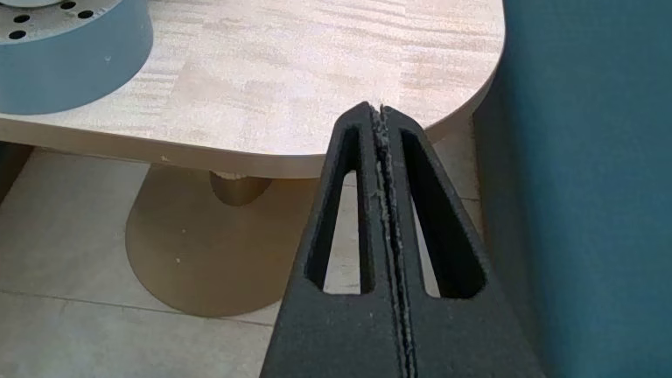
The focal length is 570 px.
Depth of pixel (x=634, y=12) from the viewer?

Approximately 93.2 cm

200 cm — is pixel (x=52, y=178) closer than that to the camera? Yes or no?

Yes

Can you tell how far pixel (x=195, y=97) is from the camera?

Approximately 31.8 cm

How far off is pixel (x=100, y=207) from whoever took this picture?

Approximately 109.7 cm

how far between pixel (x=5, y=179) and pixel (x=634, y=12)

Approximately 118.2 cm

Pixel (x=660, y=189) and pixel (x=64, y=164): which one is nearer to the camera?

Pixel (x=660, y=189)

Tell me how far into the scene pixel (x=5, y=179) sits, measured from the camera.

Approximately 105.5 cm

